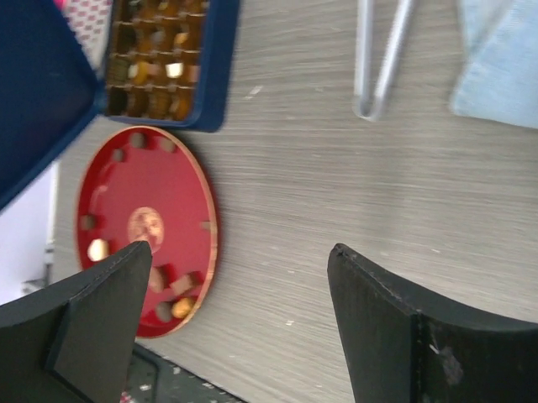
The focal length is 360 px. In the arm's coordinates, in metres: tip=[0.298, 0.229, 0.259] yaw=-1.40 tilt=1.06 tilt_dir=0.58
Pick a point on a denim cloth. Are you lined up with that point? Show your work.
Denim cloth: at (531, 83)
Spot straight below the gripper: (385, 234)
Error right in the picture ≈ 0.113 m
Error up in the picture ≈ 0.106 m
Picture right, in the arm's axes = (cos(yaw), sin(yaw)) = (cos(-1.40), sin(-1.40)) = (0.170, -0.985)
Picture up, in the arm's axes = (-sin(yaw), cos(yaw)) = (0.985, 0.170)
Move = error right · picture right + error up · picture up = 0.113 · (0.170, -0.985) + 0.106 · (0.985, 0.170) = (0.124, -0.093) m
Target = tip + move = (0.298, 0.229) + (0.124, -0.093) = (0.422, 0.136) m
Distance to move = √(0.124² + (-0.093)²) = 0.155 m
Lined up (within 0.02 m)? 0.155 ≥ 0.02, so no
